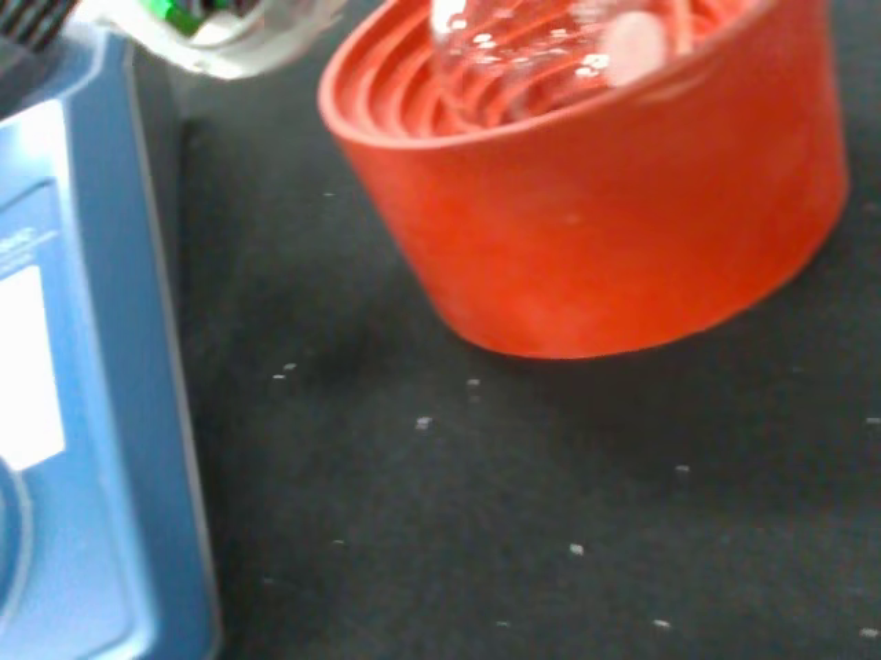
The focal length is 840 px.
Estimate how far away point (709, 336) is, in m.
0.149
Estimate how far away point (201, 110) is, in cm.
33.1
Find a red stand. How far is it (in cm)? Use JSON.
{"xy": [606, 193], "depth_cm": 13.2}
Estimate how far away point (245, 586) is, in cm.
14.8
